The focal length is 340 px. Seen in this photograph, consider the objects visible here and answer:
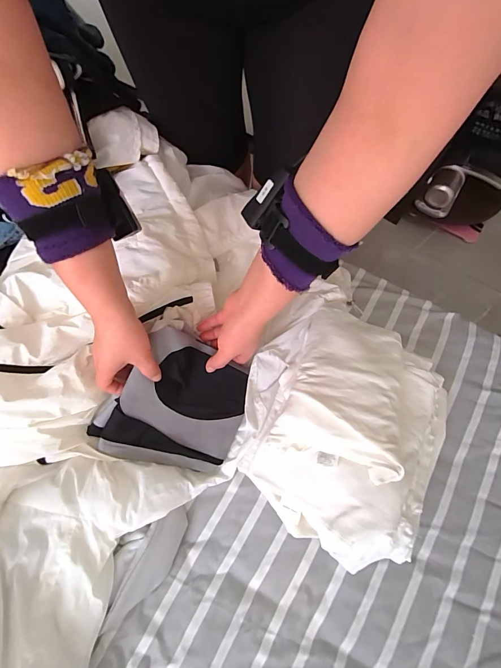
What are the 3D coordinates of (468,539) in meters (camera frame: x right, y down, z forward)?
(0.290, 0.274, 0.449)

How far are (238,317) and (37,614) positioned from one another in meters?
0.40

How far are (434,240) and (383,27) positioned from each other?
123.2 centimetres

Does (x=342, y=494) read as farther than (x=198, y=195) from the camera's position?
No

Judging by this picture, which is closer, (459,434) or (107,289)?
(107,289)

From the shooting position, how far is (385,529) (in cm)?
37.0

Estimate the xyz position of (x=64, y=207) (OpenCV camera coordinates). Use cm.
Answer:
(-16.5, -11.2, 29.8)

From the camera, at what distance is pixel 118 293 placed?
366 millimetres

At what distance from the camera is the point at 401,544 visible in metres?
0.39

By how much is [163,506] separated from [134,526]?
40 millimetres

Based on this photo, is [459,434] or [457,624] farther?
[459,434]

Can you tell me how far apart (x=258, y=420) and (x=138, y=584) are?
246mm

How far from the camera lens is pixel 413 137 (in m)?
0.23

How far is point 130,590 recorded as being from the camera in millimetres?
408

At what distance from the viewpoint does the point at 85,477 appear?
428 mm

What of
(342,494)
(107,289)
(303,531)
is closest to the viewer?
(107,289)

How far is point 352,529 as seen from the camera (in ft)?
1.24

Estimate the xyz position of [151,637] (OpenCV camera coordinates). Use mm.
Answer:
(-121, 374, 414)

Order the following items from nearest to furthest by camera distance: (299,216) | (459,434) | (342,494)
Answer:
1. (299,216)
2. (342,494)
3. (459,434)

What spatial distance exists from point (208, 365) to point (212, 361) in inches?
0.54

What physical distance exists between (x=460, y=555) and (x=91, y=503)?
480mm

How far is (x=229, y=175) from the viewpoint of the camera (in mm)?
573

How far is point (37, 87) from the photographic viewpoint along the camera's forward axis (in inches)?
10.37
